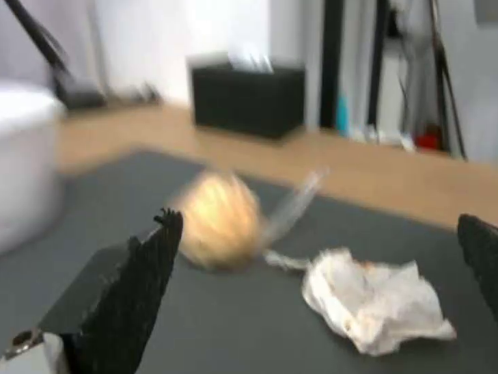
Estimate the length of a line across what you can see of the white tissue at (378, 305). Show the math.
Physical span ≈ 11.2 cm
Edges: (303, 291), (445, 319)
Span in pixels = √((445 − 303)² + (319 − 291)²) = 145 px
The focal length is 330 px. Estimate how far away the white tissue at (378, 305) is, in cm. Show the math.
Depth = focal length × physical span / span in pixels = 330 × 11.2 / 145 = 25.5 cm
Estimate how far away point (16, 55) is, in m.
1.001
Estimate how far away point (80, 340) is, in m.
0.069
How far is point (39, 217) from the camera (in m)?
0.361
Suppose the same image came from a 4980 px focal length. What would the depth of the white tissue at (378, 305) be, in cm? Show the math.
Depth = focal length × physical span / span in pixels = 4980 × 11.2 / 145 = 384.7 cm
